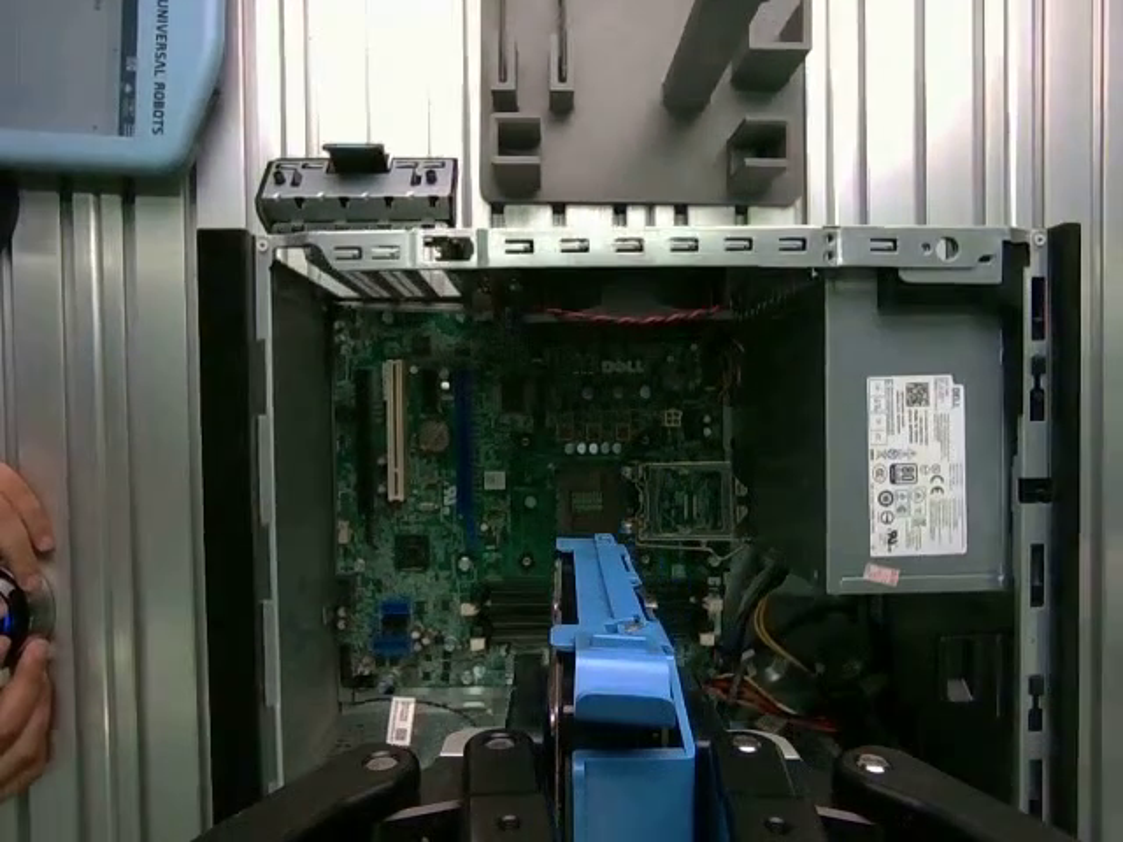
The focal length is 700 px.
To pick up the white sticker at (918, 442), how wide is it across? It's about 4.1 cm across.
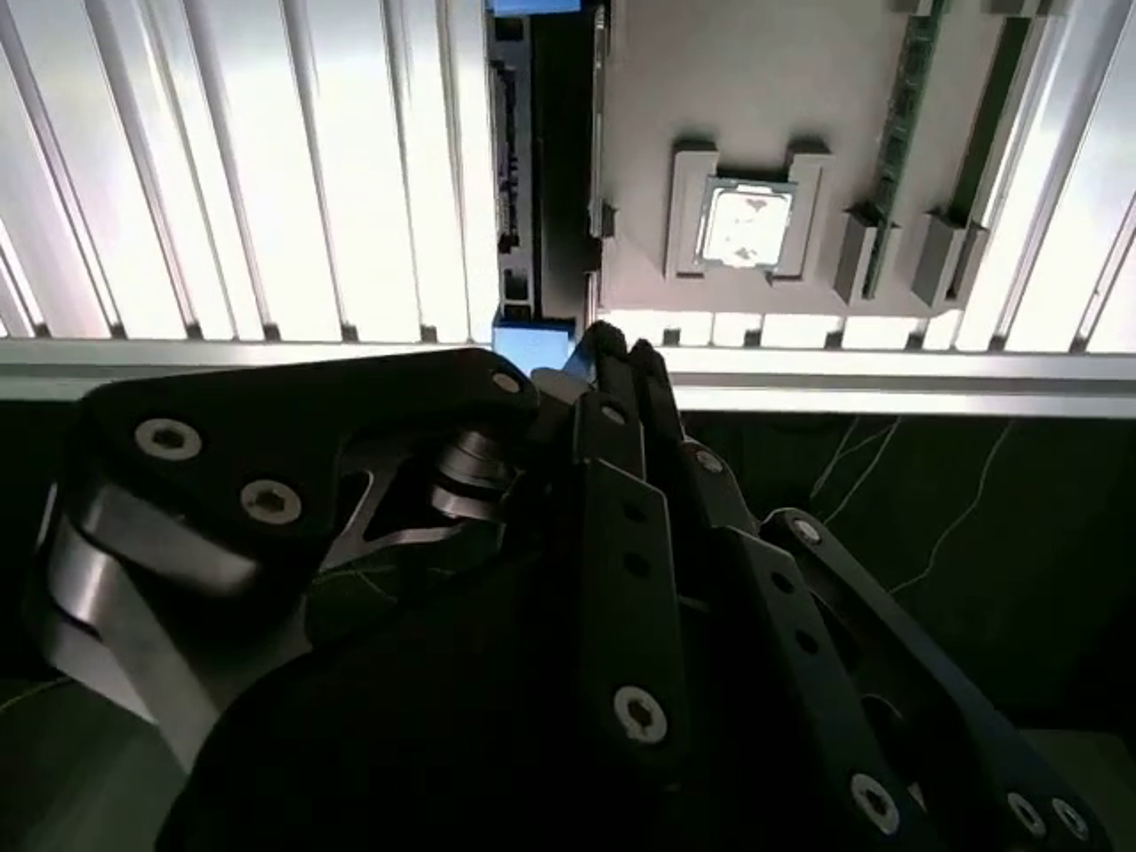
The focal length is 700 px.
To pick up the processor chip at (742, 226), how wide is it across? It's about 3.5 cm across.
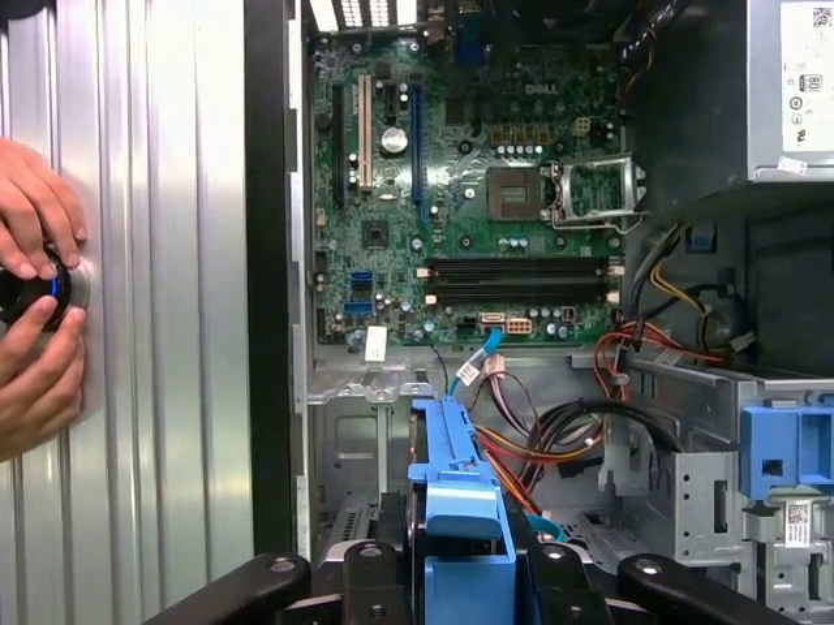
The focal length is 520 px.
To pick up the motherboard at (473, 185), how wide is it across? It's about 24.3 cm across.
